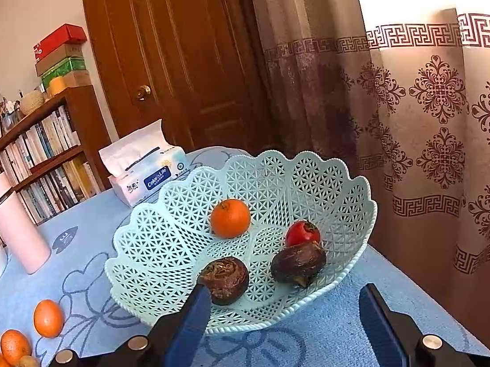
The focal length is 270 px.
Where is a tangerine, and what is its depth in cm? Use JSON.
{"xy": [230, 218], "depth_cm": 24.8}
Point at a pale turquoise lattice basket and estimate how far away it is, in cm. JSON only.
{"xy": [166, 244], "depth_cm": 24.8}
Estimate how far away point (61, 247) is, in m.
0.33
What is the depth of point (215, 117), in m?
1.21
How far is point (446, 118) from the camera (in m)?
0.48
